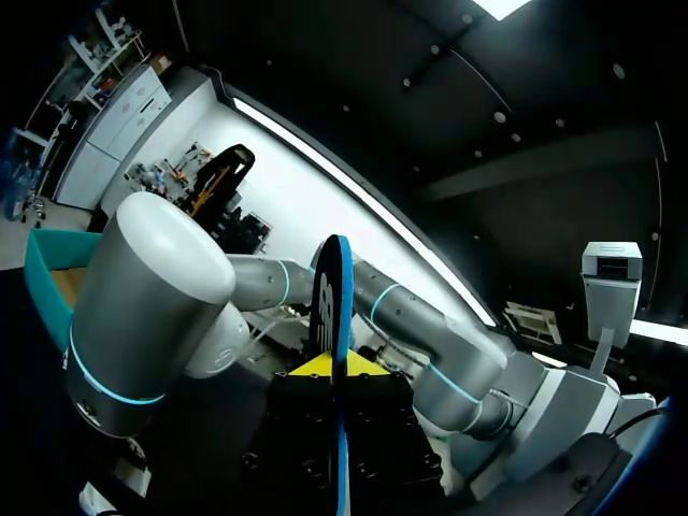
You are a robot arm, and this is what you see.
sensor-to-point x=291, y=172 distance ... 301 cm.
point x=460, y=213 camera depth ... 313 cm.
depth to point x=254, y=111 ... 243 cm.
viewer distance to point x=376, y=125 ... 261 cm.
